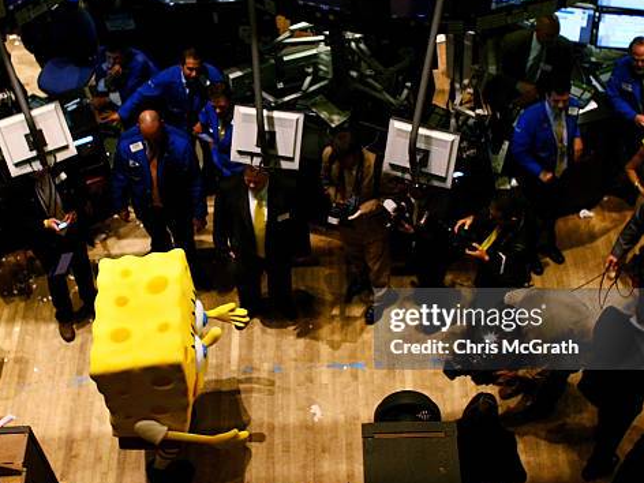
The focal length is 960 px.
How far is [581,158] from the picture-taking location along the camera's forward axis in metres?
6.93

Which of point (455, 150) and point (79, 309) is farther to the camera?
point (79, 309)

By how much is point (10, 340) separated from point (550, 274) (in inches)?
148

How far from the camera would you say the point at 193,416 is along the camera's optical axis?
5844 millimetres

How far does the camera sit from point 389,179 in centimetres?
598

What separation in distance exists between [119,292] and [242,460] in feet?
5.10

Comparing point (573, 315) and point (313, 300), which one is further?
point (313, 300)

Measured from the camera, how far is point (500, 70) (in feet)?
23.7

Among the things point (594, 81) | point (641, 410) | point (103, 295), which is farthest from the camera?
point (594, 81)

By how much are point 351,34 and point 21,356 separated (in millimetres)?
3451

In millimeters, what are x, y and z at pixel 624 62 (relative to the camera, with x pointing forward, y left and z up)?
(6636, -2084, 1238)

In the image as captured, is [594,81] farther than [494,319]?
Yes

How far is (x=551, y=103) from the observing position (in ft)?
20.2

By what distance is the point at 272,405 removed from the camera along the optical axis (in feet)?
19.8

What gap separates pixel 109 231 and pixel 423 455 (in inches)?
158

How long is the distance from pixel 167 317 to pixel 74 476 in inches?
64.4

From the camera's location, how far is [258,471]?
18.8 ft

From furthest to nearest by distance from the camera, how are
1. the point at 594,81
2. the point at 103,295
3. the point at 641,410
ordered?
the point at 594,81
the point at 641,410
the point at 103,295

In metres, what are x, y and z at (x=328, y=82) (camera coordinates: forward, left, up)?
(7.35, -0.05, 1.22)

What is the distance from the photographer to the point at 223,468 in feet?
18.8

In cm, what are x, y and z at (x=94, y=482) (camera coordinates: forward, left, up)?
(570, 136, -144)

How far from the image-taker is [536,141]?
20.7 feet

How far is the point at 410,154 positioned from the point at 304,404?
1.73 metres
